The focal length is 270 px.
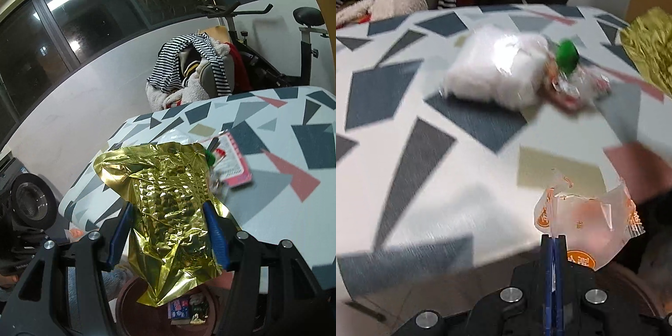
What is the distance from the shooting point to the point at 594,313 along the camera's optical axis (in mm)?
71

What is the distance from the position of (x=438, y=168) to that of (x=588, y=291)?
0.644ft

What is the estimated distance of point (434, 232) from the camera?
0.209 metres

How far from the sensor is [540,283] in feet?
0.289

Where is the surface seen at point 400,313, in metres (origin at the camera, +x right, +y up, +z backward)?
(-0.279, -0.361, -0.582)

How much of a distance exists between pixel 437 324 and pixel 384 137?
0.243m

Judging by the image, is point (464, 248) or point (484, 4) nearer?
point (464, 248)

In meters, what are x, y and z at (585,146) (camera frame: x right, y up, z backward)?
(0.087, 0.024, -0.280)

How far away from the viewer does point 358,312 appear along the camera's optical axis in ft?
1.862

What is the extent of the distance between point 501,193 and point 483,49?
162 millimetres

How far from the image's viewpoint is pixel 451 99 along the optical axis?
0.319 meters

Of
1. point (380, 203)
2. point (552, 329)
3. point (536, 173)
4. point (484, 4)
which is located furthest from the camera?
point (484, 4)

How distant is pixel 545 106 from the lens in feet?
1.052

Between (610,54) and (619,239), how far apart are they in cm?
43.5

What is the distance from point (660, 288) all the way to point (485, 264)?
466 mm

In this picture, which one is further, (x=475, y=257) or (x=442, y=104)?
(x=442, y=104)

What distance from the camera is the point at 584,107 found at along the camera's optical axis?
325 millimetres

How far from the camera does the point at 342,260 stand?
0.605ft

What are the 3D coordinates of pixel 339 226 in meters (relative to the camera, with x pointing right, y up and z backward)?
(-0.147, -0.049, -0.202)

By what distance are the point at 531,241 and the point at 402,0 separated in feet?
2.379

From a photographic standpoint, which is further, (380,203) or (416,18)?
(416,18)

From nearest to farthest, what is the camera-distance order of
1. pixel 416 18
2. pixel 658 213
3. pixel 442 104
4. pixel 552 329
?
pixel 552 329 < pixel 442 104 < pixel 416 18 < pixel 658 213

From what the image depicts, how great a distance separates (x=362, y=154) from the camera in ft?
0.839
